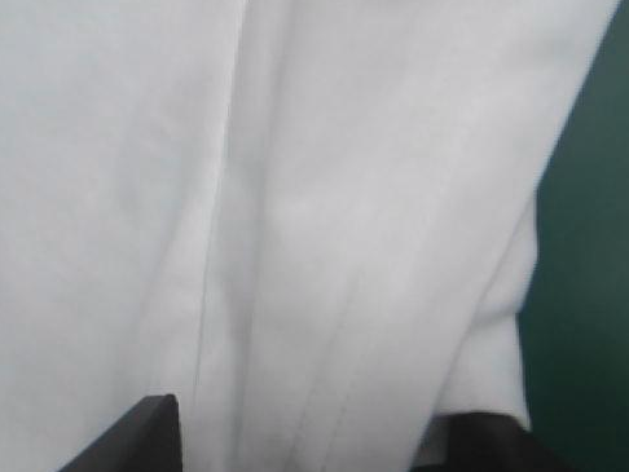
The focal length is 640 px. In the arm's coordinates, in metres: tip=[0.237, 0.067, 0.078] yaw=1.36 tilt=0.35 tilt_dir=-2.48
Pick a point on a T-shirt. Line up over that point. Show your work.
T-shirt: pixel (319, 317)
Going straight down, the gripper lands at: (311, 440)
Error right in the picture ≈ 0.003 m
Error up in the picture ≈ 0.026 m
Picture right, in the arm's axes = (cos(yaw), sin(yaw)) = (cos(1.36), sin(1.36)) = (0.209, 0.978)
Picture up, in the arm's axes = (-sin(yaw), cos(yaw)) = (-0.978, 0.209)
Move = error right × picture right + error up × picture up = 0.003 × (0.209, 0.978) + 0.026 × (-0.978, 0.209) = (-0.025, 0.008) m
Target = tip + move = (0.237, 0.067) + (-0.025, 0.008) = (0.212, 0.075) m
Length of the move = √((-0.025)² + 0.008²) = 0.026 m
Lined up before the move (within 0.02 m)? 0.026 ≥ 0.02, so no
